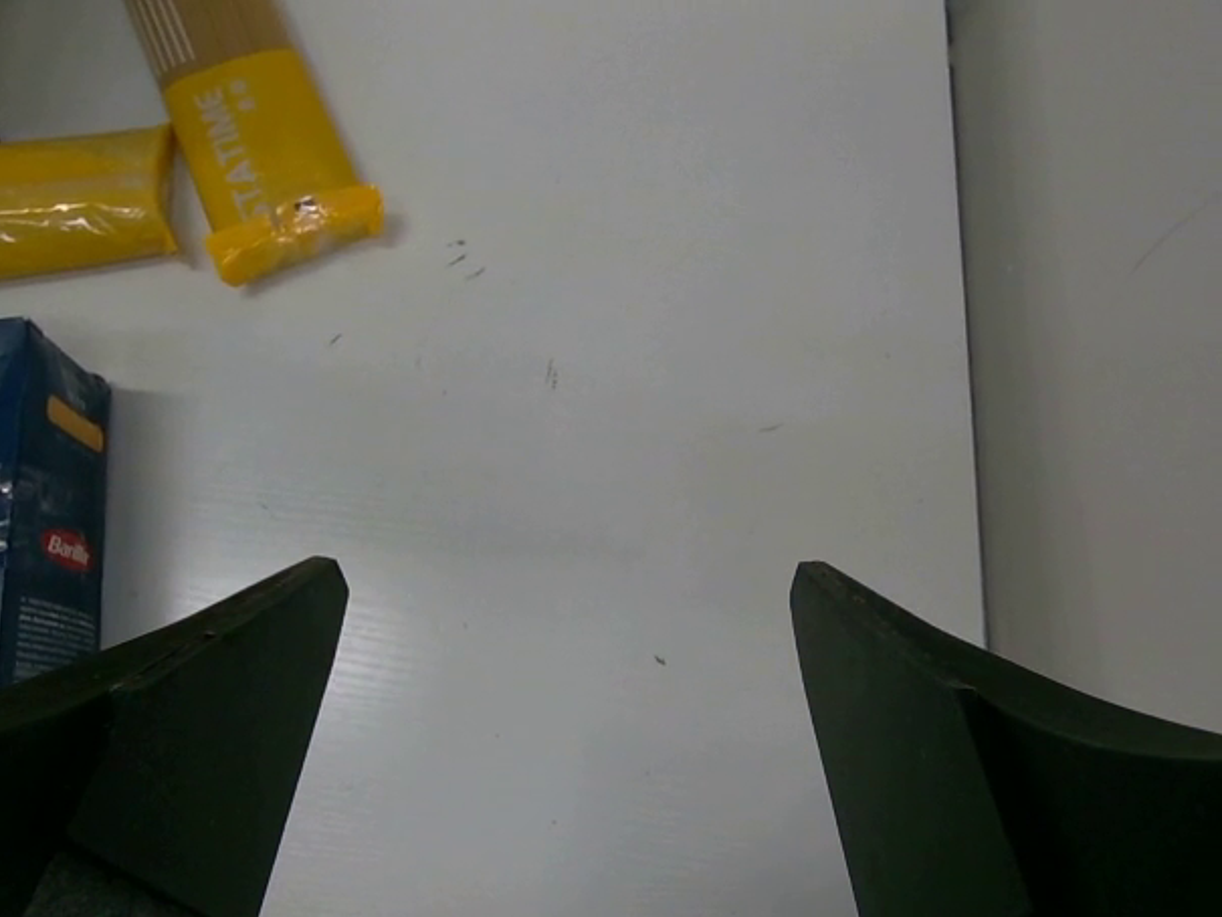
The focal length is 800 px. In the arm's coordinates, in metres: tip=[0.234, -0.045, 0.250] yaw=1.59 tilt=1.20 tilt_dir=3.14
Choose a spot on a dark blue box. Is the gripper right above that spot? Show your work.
Dark blue box: pixel (19, 415)
Going straight down, the gripper lands at: (555, 680)
Error right in the picture: about -0.228 m
Error up in the picture: about 0.099 m
Picture right, in the arm's axes = (cos(yaw), sin(yaw)) = (cos(1.59), sin(1.59)) = (-0.019, 1.000)
Picture up, in the arm's axes = (-sin(yaw), cos(yaw)) = (-1.000, -0.019)
Move = error right * picture right + error up * picture up = -0.228 * (-0.019, 1.000) + 0.099 * (-1.000, -0.019) = (-0.095, -0.230) m
Target = tip + move = (0.234, -0.045) + (-0.095, -0.230) = (0.139, -0.275) m
Distance to move = sqrt((-0.095)^2 + (-0.230)^2) = 0.249 m
Lined up (within 0.02 m)? 0.249 >= 0.02, so no
